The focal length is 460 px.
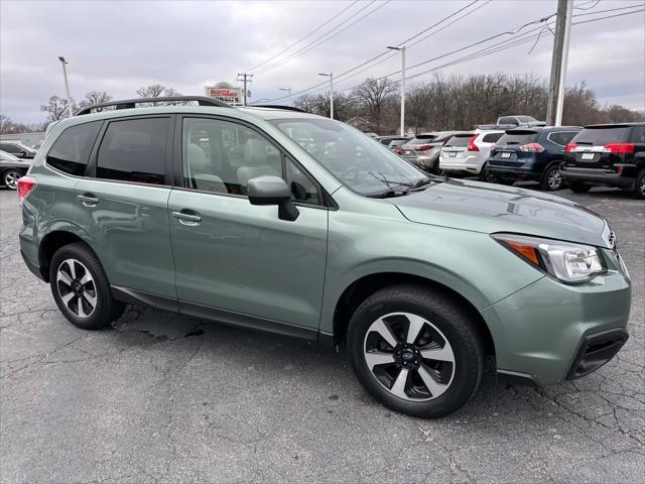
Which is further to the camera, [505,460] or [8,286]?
[8,286]

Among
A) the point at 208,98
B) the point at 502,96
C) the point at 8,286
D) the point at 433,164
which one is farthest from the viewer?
the point at 502,96

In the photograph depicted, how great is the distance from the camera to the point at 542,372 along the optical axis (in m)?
2.26

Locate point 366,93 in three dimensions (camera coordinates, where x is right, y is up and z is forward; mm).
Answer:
(6367, 21590, 66125)

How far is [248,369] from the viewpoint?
3.19 m

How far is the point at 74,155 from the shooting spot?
3771 mm

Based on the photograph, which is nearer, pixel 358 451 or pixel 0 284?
pixel 358 451

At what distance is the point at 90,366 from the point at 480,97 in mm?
58130

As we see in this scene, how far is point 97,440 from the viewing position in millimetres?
2492

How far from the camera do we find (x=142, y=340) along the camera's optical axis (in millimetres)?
3734

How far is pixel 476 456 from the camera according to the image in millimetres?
2307

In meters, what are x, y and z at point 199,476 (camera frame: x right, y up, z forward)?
(-0.60, -1.14, 2.22)

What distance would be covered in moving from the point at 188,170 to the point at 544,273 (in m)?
2.31

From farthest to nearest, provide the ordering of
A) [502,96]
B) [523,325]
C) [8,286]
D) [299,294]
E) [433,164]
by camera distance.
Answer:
[502,96], [433,164], [8,286], [299,294], [523,325]

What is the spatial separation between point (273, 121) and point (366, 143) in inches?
33.8

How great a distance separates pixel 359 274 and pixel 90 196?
7.53ft

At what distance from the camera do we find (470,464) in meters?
2.26

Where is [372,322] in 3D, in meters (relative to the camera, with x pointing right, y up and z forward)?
(0.28, -0.45, 2.57)

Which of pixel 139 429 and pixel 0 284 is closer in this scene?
pixel 139 429

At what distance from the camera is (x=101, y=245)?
352 centimetres

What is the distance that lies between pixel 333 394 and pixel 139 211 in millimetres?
1848

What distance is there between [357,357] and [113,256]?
205 cm

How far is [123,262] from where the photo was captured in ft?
11.3
